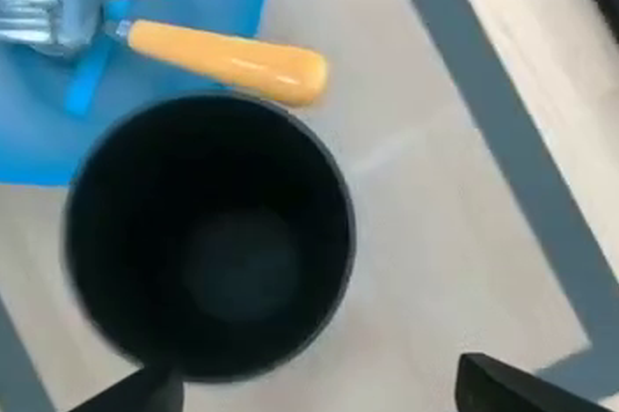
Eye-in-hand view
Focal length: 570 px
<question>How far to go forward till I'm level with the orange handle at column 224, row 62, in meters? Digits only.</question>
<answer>0.108</answer>
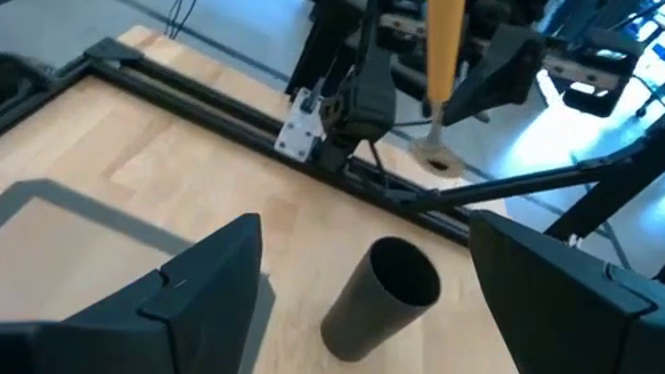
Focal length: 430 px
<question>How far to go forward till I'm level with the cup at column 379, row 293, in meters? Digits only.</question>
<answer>0.213</answer>
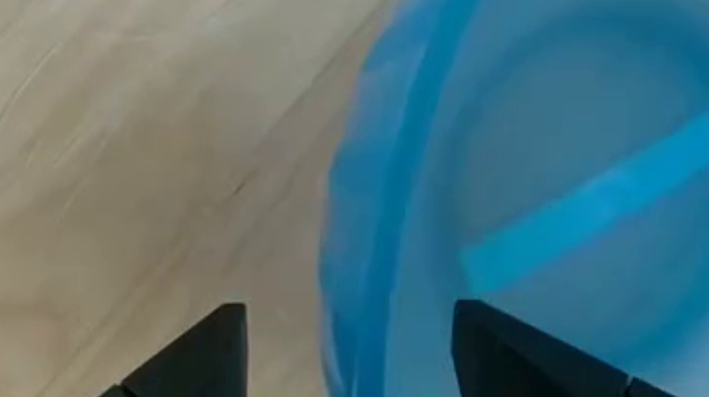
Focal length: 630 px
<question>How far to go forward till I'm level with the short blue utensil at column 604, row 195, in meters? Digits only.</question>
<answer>0.043</answer>
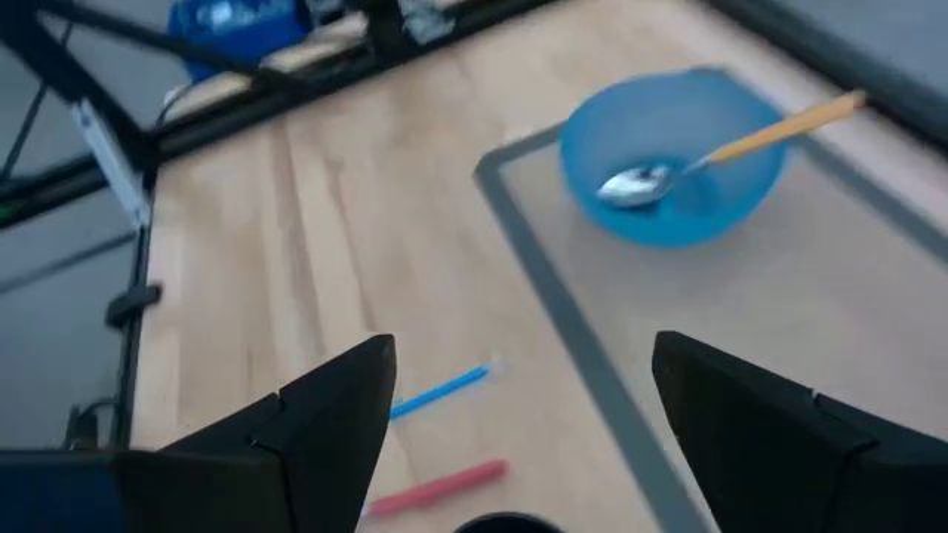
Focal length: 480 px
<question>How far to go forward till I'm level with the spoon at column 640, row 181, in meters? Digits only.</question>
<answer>0.328</answer>
